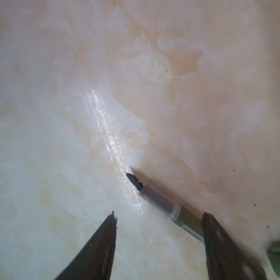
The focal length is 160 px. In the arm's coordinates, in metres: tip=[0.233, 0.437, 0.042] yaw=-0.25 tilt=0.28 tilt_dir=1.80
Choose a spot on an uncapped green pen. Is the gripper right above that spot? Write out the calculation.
Uncapped green pen: at (161, 201)
Spot straight below the gripper: (160, 203)
Offset right in the picture ≈ 0.000 m
Offset up in the picture ≈ 0.001 m
Picture right, in the arm's axes = (cos(yaw), sin(yaw)) = (cos(-0.25), sin(-0.25)) = (0.969, -0.247)
Picture up, in the arm's axes = (-sin(yaw), cos(yaw)) = (0.247, 0.969)
Move = offset right · picture right + offset up · picture up = 0.000 · (0.969, -0.247) + 0.001 · (0.247, 0.969) = (0.000, 0.001) m
New position = tip + move = (0.233, 0.437) + (0.000, 0.001) = (0.233, 0.438) m
Length of the move = √(0.000² + 0.001²) = 0.001 m
Lined up (within 0.02 m)? 0.001 < 0.02, so yes
